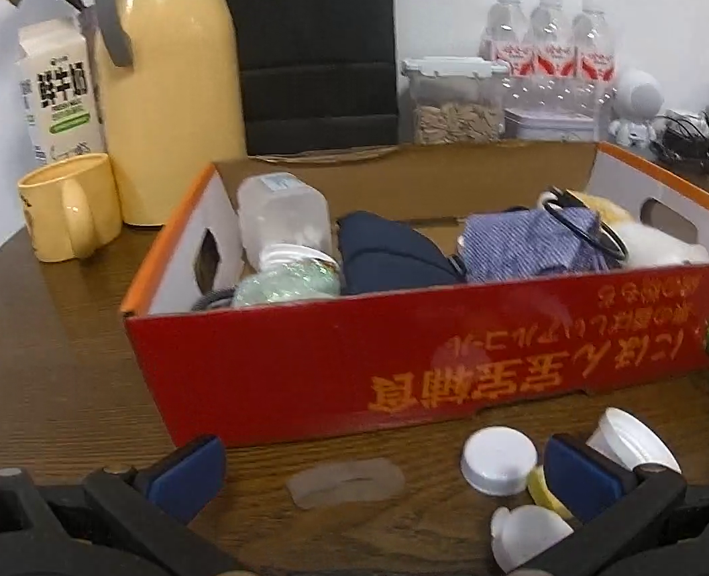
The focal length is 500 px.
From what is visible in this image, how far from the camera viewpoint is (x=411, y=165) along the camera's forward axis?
0.381 metres

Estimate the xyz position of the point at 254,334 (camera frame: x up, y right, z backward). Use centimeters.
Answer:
(-1.6, -3.5, -17.2)

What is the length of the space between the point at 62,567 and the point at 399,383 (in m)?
0.150

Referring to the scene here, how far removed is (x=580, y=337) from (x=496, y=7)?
56.3 centimetres

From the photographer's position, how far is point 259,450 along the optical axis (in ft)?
0.664

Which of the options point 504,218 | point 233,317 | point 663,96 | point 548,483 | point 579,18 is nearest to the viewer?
point 548,483

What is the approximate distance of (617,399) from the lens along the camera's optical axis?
8.31 inches

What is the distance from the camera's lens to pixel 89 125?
0.490m

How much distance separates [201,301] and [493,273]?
0.493 feet

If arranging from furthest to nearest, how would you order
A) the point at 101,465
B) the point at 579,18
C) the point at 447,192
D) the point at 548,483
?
the point at 579,18 → the point at 447,192 → the point at 101,465 → the point at 548,483

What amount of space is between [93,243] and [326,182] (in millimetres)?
198

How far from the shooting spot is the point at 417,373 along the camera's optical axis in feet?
0.623

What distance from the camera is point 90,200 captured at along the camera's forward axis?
1.290ft

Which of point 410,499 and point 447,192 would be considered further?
point 447,192

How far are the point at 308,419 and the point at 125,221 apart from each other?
1.154ft

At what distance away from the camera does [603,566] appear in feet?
0.193

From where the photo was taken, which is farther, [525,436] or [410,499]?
[525,436]

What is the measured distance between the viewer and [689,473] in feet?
0.546

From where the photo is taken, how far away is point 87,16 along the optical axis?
1.498 ft

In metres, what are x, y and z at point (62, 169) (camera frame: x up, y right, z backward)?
(0.122, -0.297, -0.436)

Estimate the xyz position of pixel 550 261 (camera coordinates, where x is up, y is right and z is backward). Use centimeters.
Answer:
(1.2, 8.8, -21.4)

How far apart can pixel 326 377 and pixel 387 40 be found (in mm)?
448
